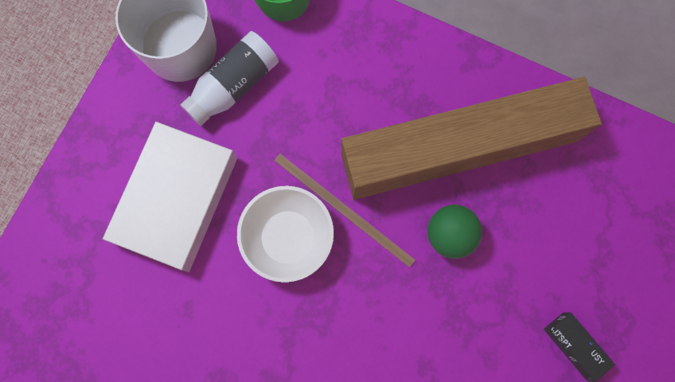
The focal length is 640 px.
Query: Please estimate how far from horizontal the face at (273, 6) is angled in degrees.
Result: 86
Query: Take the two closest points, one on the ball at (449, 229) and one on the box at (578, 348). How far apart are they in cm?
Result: 10.5
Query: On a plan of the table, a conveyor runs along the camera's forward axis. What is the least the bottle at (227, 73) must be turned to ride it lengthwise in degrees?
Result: 44
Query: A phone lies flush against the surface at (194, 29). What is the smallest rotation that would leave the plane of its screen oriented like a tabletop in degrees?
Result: 0
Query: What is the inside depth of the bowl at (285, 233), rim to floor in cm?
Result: 3.3
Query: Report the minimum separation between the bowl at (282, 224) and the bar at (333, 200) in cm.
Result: 2.0
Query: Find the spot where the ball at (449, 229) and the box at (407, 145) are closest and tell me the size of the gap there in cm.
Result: 3.4
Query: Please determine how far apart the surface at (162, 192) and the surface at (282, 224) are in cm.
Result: 12.3
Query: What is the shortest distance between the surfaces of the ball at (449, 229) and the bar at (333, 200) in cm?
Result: 2.4
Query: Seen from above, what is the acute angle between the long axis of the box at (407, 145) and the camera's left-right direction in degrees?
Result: 15
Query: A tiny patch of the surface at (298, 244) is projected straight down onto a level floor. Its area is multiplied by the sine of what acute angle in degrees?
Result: 90
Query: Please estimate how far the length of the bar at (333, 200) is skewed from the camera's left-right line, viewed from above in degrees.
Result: 39
